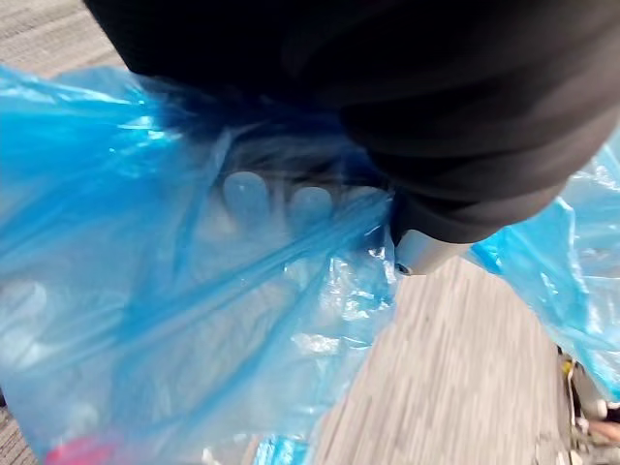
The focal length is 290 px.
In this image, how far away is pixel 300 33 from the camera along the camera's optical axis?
15.2 centimetres

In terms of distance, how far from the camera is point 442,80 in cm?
13.1

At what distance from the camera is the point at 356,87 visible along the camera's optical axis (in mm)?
137

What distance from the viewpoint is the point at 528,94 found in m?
0.143

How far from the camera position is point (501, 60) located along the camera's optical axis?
13.7 centimetres

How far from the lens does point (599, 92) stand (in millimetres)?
151

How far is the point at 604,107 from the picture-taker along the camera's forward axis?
0.528 feet

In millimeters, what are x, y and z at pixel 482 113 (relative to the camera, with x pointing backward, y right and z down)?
(-153, 87, -67)

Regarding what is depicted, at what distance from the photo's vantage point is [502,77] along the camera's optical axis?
0.141 meters

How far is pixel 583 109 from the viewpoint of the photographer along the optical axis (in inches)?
6.15
